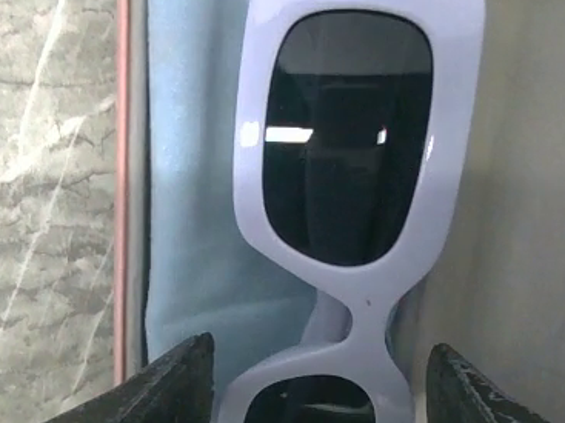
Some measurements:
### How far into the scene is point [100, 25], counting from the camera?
0.143 m

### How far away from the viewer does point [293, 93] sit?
0.133 m

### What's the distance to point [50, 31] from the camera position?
0.141 m

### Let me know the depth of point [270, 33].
0.130 m

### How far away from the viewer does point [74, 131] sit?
0.147 m

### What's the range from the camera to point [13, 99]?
0.142 m

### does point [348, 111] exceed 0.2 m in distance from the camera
no

